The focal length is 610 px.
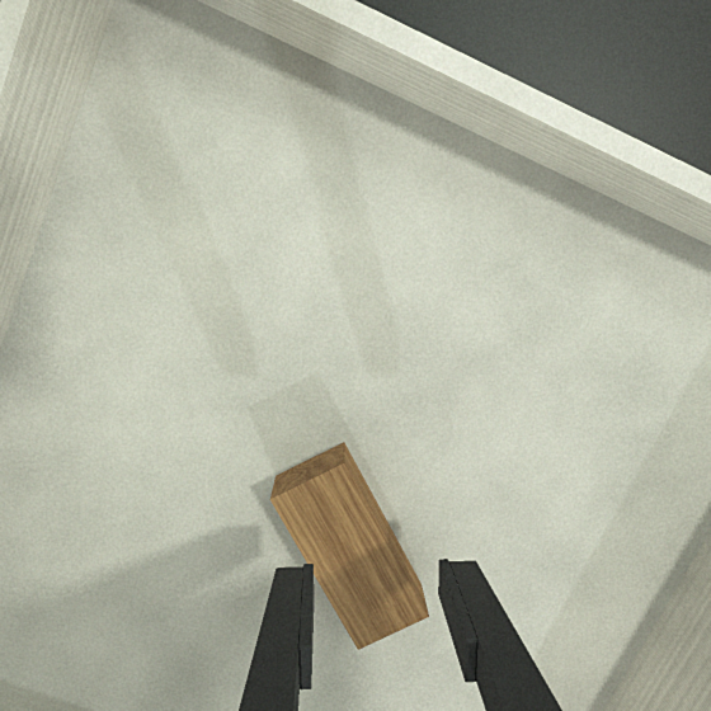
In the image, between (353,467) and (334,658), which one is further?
(334,658)

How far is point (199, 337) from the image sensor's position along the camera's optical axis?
161 mm

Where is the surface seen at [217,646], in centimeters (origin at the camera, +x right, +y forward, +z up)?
(-4.1, 18.1, -8.6)

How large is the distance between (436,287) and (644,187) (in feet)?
0.17

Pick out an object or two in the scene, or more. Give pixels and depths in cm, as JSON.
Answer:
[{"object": "block", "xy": [349, 546], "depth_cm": 15.9}, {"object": "tray", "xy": [314, 309], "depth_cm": 16.1}]

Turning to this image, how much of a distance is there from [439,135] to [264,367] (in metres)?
0.07

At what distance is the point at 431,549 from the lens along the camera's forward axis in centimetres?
17.6

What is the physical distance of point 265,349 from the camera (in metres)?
0.16

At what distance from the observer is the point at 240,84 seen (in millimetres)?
149

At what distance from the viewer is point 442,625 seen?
0.18 m

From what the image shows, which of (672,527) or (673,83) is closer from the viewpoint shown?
(673,83)

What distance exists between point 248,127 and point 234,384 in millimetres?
66

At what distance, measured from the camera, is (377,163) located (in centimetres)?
15.4

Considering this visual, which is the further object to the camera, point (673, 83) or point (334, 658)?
point (334, 658)

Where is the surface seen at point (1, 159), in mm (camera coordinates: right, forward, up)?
(-72, 125, 40)

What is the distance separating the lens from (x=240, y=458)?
169 mm

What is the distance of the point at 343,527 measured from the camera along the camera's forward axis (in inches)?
6.21

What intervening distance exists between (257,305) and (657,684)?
0.509 feet
